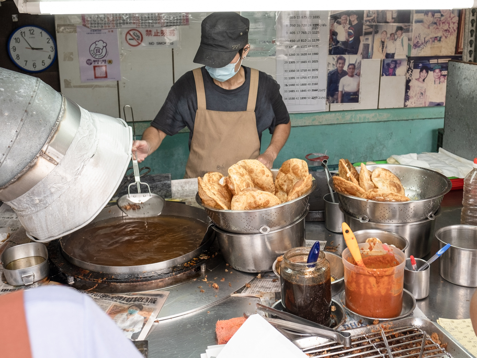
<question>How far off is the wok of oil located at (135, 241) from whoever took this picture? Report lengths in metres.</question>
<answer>Approximately 1.84 metres</answer>
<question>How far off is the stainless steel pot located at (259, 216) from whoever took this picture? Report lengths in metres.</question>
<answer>Approximately 1.66 metres</answer>
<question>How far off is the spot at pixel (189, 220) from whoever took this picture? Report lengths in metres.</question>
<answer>Approximately 1.97 metres</answer>
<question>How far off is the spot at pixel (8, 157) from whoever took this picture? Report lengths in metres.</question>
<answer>Approximately 1.13 metres</answer>
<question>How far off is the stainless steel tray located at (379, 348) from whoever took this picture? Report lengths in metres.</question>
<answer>Approximately 1.42 metres</answer>
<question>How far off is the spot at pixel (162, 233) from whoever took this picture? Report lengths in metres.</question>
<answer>Approximately 1.88 metres</answer>
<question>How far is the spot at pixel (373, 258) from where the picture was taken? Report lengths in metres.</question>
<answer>Approximately 1.60 metres</answer>
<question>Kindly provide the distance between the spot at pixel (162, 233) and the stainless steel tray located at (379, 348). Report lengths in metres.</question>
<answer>Approximately 0.79 metres</answer>
